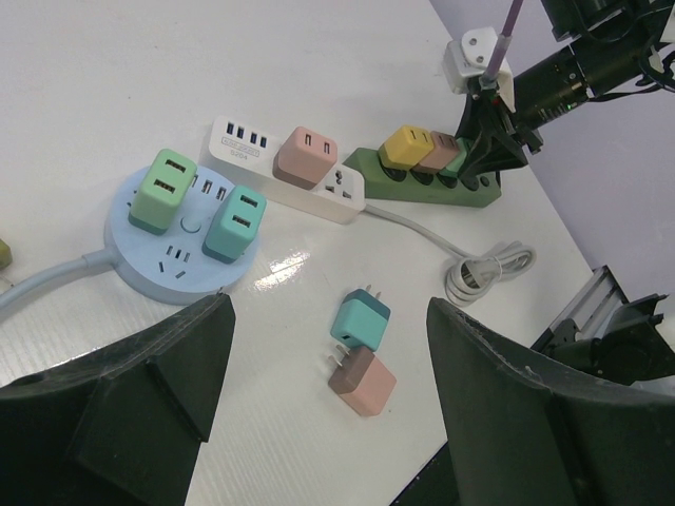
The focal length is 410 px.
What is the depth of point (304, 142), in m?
0.332
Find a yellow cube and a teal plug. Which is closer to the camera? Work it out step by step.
Yellow cube: pixel (404, 150), depth ≈ 41.9 cm
Teal plug: pixel (362, 318), depth ≈ 36.2 cm
Compare the depths: 36.2 < 41.9
Closer: teal plug
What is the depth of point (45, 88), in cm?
31.1
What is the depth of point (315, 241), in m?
0.398
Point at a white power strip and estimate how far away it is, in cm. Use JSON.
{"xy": [239, 152], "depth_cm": 35.0}
